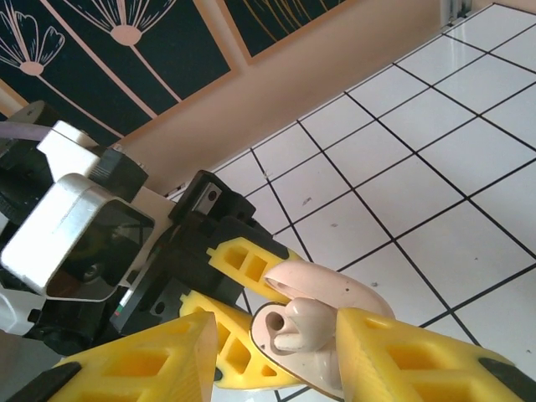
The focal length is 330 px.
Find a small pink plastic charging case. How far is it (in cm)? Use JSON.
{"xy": [302, 324], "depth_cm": 11.6}
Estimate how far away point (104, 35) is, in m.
0.496
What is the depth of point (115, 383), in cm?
5.8
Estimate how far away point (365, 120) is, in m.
0.540
